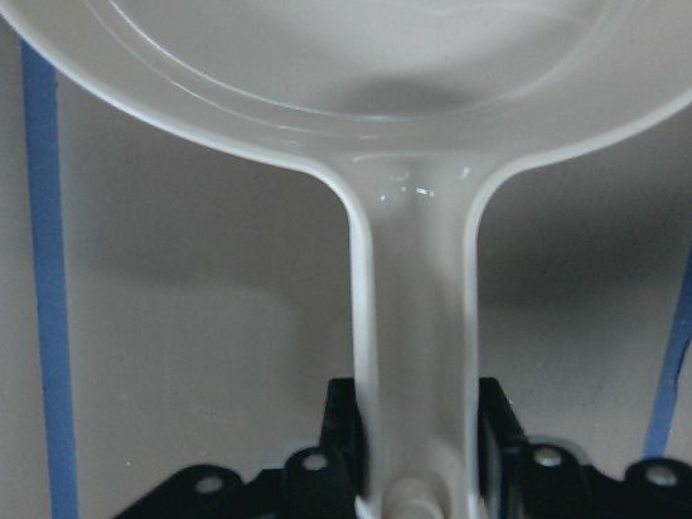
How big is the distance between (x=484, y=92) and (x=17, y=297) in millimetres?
175

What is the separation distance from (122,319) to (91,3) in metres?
0.105

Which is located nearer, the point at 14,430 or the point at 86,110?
the point at 86,110

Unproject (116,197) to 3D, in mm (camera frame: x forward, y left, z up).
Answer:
(203, 77, 21)

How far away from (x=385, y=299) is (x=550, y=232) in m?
0.100

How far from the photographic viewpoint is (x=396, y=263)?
146 millimetres

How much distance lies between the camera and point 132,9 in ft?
0.567

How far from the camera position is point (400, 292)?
0.480 ft

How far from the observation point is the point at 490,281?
0.725 ft

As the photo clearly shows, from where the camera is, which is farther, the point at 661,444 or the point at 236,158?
the point at 661,444

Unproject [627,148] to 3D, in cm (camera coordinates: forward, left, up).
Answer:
(21.2, -10.3, 4.1)

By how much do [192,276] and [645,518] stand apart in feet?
0.527

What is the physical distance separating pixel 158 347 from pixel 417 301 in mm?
114

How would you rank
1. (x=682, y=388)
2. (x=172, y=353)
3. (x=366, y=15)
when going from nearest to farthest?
1. (x=366, y=15)
2. (x=172, y=353)
3. (x=682, y=388)

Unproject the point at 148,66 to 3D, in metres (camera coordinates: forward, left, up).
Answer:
(0.173, 0.057, 0.056)

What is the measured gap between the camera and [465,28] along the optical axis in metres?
0.189

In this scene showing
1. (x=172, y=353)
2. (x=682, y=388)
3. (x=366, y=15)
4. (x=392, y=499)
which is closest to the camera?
(x=392, y=499)

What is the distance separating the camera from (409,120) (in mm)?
194

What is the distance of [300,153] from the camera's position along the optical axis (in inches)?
5.76

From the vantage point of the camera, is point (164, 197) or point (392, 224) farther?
point (164, 197)

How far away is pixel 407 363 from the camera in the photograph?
0.146 metres

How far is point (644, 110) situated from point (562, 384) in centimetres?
12.6

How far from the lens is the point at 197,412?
0.225m
